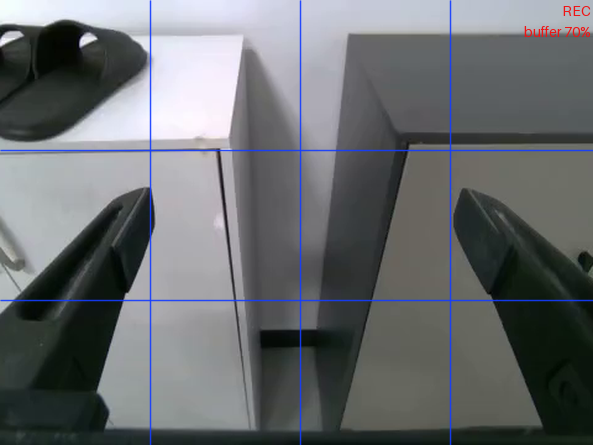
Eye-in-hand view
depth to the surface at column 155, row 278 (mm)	569
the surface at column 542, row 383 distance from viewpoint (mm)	88
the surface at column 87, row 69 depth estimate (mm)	509
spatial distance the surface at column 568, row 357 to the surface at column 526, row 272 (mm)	21
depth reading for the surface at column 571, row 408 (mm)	79
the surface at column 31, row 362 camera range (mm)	64
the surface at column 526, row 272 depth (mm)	95
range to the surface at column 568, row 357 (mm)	81
